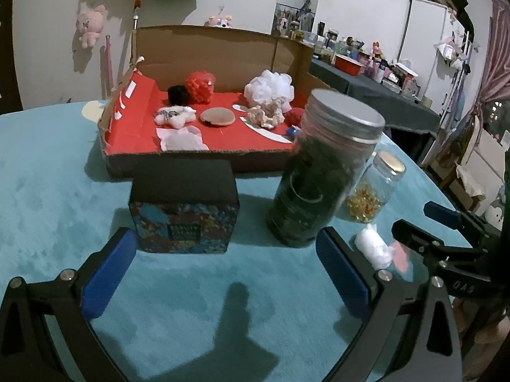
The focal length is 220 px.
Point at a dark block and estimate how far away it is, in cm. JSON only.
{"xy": [184, 202], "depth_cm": 12.3}
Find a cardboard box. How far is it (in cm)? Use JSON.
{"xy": [174, 52], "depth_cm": 36.8}
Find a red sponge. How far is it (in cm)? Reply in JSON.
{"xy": [293, 117], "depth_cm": 35.5}
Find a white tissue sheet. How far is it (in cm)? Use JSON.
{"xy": [368, 241], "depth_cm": 17.3}
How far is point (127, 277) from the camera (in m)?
0.137
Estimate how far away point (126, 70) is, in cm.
113.9
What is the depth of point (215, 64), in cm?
40.3
